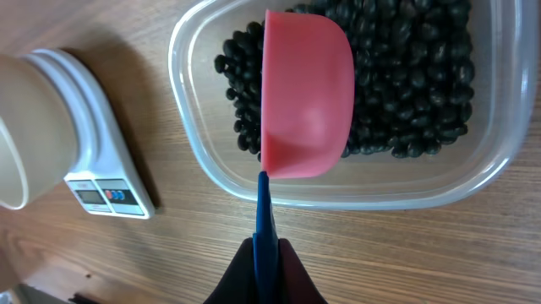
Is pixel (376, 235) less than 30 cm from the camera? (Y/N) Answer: Y.
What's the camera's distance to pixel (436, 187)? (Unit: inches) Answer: 4.6 in.
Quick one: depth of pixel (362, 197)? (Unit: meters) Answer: 0.135 m.
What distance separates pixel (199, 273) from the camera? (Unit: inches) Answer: 14.3 in.
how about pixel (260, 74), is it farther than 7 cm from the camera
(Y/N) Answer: Y.
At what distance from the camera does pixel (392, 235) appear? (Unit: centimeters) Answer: 21.4 cm.
